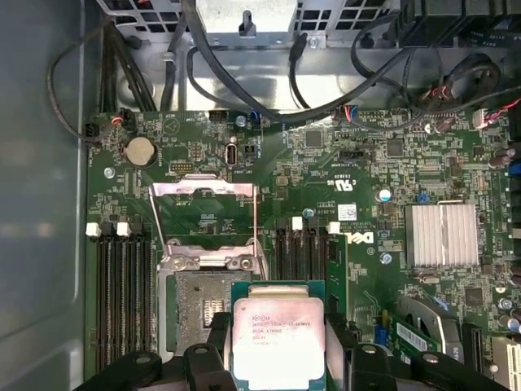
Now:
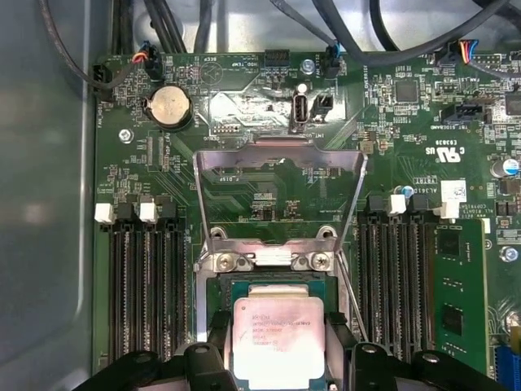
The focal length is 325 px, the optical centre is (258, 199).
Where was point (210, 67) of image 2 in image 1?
[170, 121]
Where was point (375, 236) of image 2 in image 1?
[288, 245]
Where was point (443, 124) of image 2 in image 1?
[340, 162]
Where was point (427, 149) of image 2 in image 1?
[328, 181]
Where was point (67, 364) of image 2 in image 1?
[66, 334]
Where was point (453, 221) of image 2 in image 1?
[334, 235]
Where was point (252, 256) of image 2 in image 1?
[198, 259]
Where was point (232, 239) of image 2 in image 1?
[183, 246]
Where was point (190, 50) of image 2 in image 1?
[158, 105]
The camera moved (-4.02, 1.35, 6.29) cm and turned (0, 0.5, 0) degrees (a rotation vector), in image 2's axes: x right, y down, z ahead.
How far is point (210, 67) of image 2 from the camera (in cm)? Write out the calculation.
Match in image 1: (170, 121)
Lens distortion: small
Without the rotation = (170, 121) rotated by (0, -0.5, 0) degrees = (167, 121)
Shift in y = 121 - 67 = 54 px
Pixels from centre = 121 - 199 = -78 px
Depth = (focal length * move down - pixels from centre * move ahead) / shift = (325 * 1.35 - (-78) * 6.29) / 54 = (438.75 - (-490.62)) / 54 = 929.37 / 54 = 17.2 cm
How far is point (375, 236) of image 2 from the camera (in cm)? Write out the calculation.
Match in image 1: (288, 245)
Lens distortion: small
Without the rotation = (288, 245) rotated by (0, -0.5, 0) degrees = (285, 245)
Shift in x = 285 - 375 = -90 px
Pixels from centre = 285 - 258 = 27 px
Depth = (focal length * move right - pixels from centre * move ahead) / shift = (325 * (-4.02) - 27 * 6.29) / (-90) = (-1306.5 - 169.83) / (-90) = -1476.33 / (-90) = 16.4 cm
